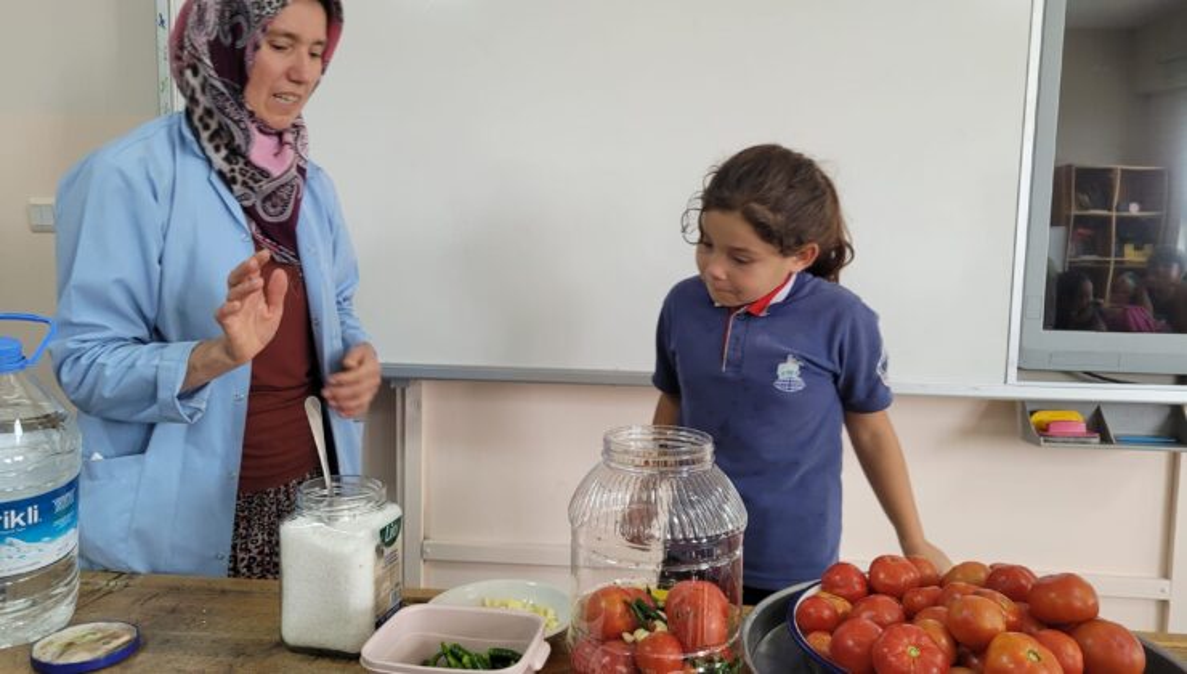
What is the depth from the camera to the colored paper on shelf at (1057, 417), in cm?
192.3
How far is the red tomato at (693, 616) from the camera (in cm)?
82.8
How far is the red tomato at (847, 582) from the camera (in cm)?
89.5
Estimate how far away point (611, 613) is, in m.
0.845
